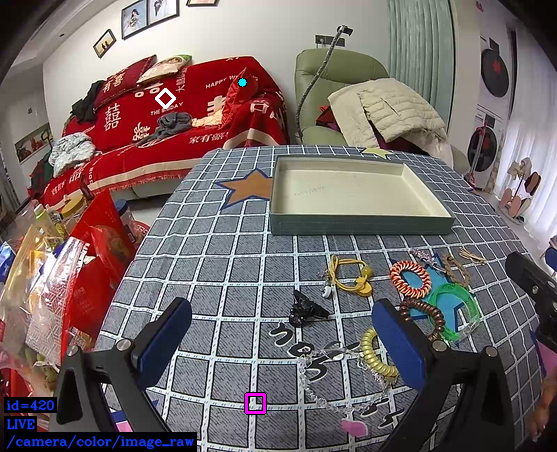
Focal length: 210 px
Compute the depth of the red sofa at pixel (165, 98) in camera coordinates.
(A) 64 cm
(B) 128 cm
B
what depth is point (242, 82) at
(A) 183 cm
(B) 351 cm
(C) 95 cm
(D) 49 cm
C
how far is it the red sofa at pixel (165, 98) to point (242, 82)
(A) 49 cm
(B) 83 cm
B
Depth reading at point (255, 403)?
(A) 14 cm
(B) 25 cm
A
